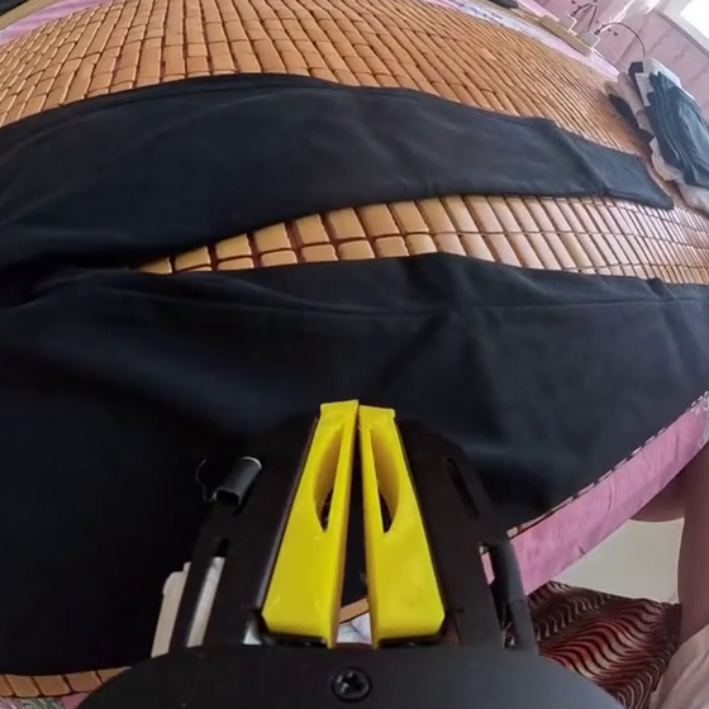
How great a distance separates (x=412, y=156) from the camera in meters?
0.276

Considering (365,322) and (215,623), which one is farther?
(365,322)

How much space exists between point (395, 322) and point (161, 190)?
0.568 ft

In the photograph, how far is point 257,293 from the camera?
187 millimetres

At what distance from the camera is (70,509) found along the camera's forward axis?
0.127 metres

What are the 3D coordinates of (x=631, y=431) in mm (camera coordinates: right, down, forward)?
(224, 54, 232)

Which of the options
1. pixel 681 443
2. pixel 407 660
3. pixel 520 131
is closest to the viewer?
pixel 407 660

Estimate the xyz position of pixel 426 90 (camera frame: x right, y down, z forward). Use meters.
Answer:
(0.078, -0.307, 0.351)

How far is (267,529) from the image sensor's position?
72 millimetres

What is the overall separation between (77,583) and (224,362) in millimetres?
135

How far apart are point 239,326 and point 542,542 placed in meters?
0.228

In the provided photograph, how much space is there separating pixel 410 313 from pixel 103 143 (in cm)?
26.0

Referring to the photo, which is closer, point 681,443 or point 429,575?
point 429,575

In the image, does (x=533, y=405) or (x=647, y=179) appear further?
(x=647, y=179)

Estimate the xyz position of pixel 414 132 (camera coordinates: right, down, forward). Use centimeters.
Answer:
(5.2, -20.3, 29.2)

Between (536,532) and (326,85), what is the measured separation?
0.406 meters

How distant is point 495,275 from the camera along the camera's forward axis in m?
0.241

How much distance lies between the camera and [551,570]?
205 mm

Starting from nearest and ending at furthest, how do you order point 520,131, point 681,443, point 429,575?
point 429,575
point 681,443
point 520,131

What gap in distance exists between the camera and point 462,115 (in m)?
0.334

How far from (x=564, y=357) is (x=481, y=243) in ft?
0.348

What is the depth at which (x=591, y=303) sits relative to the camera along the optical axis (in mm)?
267

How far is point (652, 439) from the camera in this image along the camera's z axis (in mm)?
244
